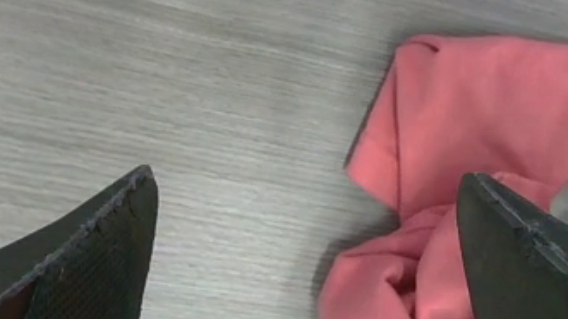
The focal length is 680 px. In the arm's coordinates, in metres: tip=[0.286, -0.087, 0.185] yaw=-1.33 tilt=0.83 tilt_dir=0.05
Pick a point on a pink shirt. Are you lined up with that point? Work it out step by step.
Pink shirt: pixel (549, 122)
Going straight down, the gripper lands at: (237, 121)
Gap right in the picture ≈ 0.143 m
Gap up in the picture ≈ 0.000 m
Picture right, in the arm's axes = (cos(yaw), sin(yaw)) = (cos(-1.33), sin(-1.33)) = (0.238, -0.971)
Picture up, in the arm's axes = (-sin(yaw), cos(yaw)) = (0.971, 0.238)
Move = gap right × picture right + gap up × picture up = 0.143 × (0.238, -0.971) + 0.000 × (0.971, 0.238) = (0.034, -0.139) m
New position = tip + move = (0.286, -0.087) + (0.034, -0.139) = (0.320, -0.226) m
Length of the move = √(0.034² + (-0.139)²) = 0.143 m
Lined up (within 0.02 m)? 0.143 ≥ 0.02, so no
